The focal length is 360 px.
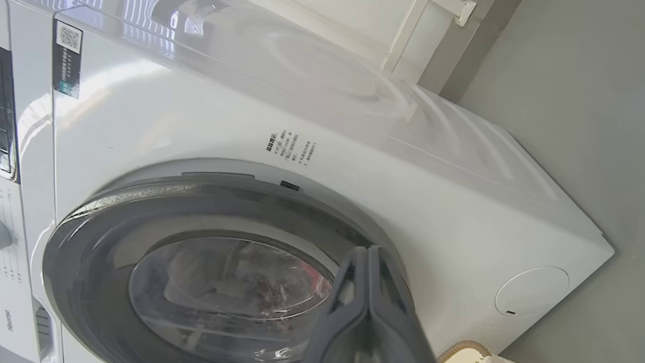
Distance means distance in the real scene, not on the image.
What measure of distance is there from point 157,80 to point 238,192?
4.76 inches

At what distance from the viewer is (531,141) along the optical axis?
2.217 feet

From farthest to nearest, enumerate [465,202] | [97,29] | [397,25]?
1. [397,25]
2. [465,202]
3. [97,29]

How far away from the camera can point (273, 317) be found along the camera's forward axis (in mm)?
567

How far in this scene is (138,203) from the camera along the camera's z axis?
0.352m

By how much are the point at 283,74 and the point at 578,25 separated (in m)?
0.643

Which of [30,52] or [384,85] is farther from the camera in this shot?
[384,85]

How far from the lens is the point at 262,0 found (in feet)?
3.210

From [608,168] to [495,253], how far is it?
0.829 ft

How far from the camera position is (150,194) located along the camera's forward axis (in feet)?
1.133

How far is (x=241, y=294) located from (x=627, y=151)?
2.010ft

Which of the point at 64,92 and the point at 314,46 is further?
the point at 314,46

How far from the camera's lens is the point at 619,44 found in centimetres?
55.2

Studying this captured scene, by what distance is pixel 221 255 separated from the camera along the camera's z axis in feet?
1.629

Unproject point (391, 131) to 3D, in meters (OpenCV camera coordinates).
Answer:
(0.081, -0.058, 0.410)

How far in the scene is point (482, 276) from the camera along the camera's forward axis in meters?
0.439

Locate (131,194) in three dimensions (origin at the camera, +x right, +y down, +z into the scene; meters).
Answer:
(-0.179, 0.013, 0.348)

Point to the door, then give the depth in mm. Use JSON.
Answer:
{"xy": [82, 244], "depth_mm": 387}
